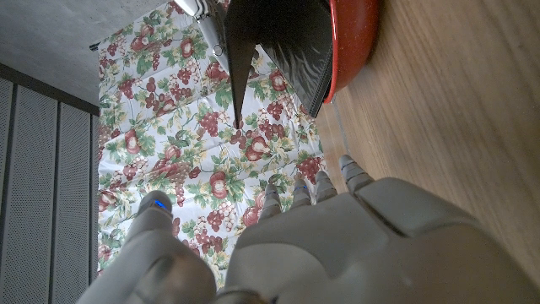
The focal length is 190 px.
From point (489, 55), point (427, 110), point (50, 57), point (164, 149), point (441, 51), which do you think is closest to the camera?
point (489, 55)

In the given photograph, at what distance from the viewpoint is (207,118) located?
0.745 meters

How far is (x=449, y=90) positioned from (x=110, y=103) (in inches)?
43.04

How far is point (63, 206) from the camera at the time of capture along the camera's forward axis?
1.188m

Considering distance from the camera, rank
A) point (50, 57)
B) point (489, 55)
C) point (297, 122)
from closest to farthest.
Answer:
1. point (489, 55)
2. point (297, 122)
3. point (50, 57)

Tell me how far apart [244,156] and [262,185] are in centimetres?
12.7

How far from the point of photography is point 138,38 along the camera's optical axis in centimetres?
87.6

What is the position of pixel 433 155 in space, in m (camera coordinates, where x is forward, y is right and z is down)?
(0.154, 0.137, -0.001)

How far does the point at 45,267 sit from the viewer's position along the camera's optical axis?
3.474ft

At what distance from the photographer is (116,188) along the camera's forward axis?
733 mm

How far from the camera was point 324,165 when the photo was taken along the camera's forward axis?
2.105ft

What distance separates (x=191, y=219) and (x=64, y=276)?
113.4cm

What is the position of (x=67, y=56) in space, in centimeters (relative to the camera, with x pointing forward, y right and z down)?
(109.0, -115.7, -53.9)

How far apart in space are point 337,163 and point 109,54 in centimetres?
109.9

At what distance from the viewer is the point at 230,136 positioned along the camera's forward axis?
718mm

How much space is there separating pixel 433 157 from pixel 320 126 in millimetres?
442

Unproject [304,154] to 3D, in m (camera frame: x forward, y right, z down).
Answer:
(0.664, 0.133, -0.008)

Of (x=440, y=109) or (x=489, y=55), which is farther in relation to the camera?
(x=440, y=109)

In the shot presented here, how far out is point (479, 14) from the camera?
0.100 m

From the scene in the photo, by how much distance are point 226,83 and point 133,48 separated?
497 mm

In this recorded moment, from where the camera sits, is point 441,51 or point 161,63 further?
point 161,63

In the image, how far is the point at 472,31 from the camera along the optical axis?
0.343ft

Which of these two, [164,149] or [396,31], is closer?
[396,31]
